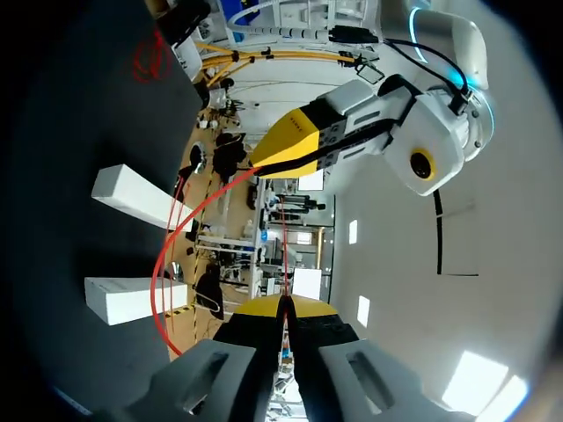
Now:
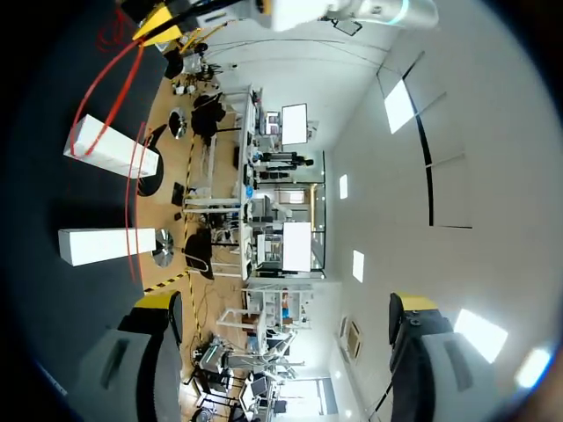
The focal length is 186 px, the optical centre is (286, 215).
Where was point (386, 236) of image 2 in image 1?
[394, 284]
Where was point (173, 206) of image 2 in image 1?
[187, 240]
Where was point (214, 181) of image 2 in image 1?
[228, 220]
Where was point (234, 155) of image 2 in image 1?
[248, 193]
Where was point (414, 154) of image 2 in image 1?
[426, 204]
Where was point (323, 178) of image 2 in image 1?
[333, 222]
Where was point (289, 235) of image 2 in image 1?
[299, 280]
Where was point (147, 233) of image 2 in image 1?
[178, 289]
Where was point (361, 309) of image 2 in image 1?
hidden
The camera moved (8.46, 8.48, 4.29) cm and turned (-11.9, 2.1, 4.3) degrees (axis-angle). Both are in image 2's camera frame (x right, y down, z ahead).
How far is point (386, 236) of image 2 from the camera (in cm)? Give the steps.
Match in image 1: (394, 284)
Lens distortion: too large to triangulate
Depth by eye ≈ 240.9 cm
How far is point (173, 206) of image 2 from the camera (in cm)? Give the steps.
Match in image 1: (187, 240)
Lens distortion: too large to triangulate
Depth by eye ≈ 171.8 cm
